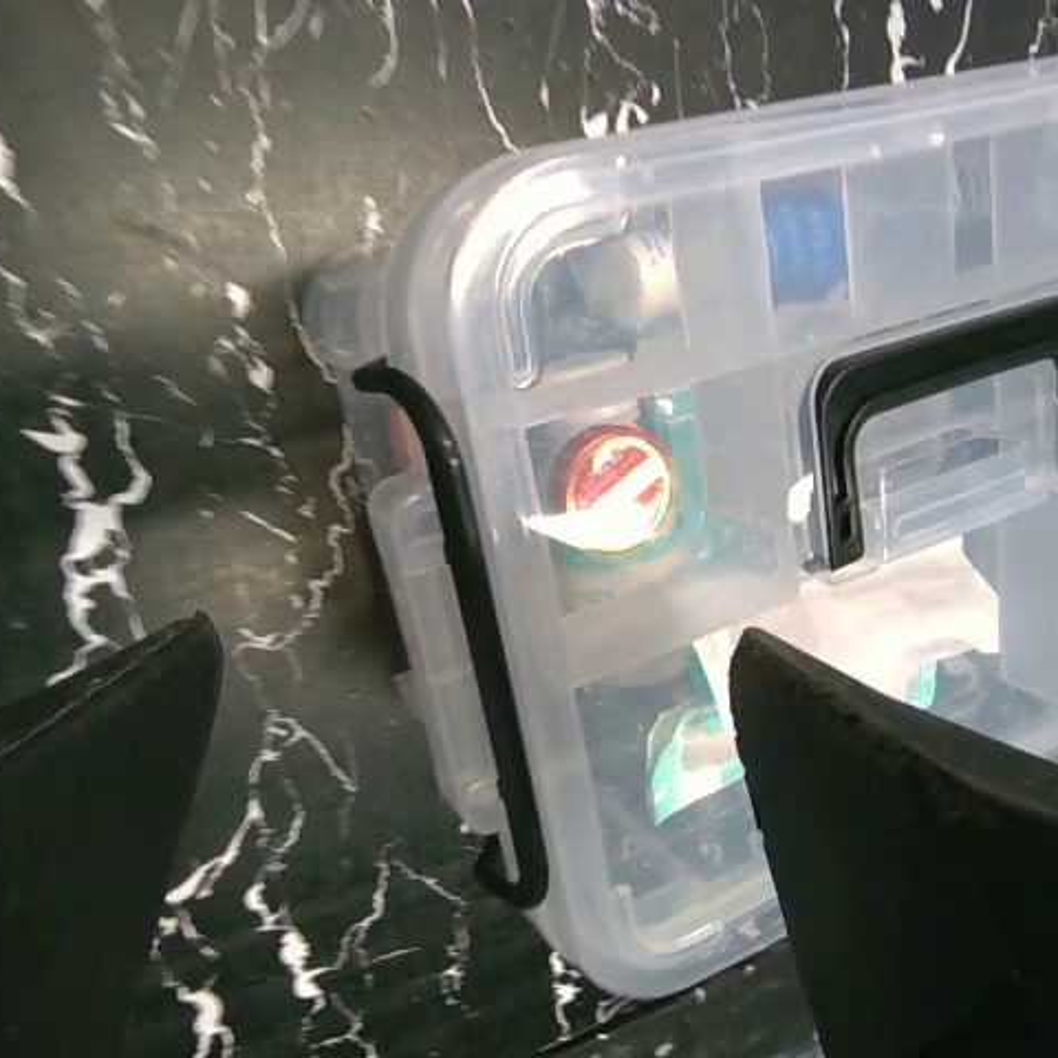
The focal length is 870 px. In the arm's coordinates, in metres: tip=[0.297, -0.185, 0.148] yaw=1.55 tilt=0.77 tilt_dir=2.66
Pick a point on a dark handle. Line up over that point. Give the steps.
Dark handle: at (871, 384)
Where the gripper would land: (469, 644)
Error right in the picture ~ 0.079 m
Error up in the picture ~ 0.044 m
Picture right, in the arm's axes = (cos(yaw), sin(yaw)) = (cos(1.55), sin(1.55)) = (0.021, 1.000)
Picture up, in the arm's axes = (-sin(yaw), cos(yaw)) = (-1.000, 0.021)
Move = error right * picture right + error up * picture up = 0.079 * (0.021, 1.000) + 0.044 * (-1.000, 0.021) = (-0.042, 0.080) m
Goal = tip + move = (0.297, -0.185) + (-0.042, 0.080) = (0.255, -0.105) m
Distance to move = sqrt((-0.042)**2 + 0.080**2) = 0.090 m
Lined up before the move (within 0.02 m)? 0.090 >= 0.02, so no
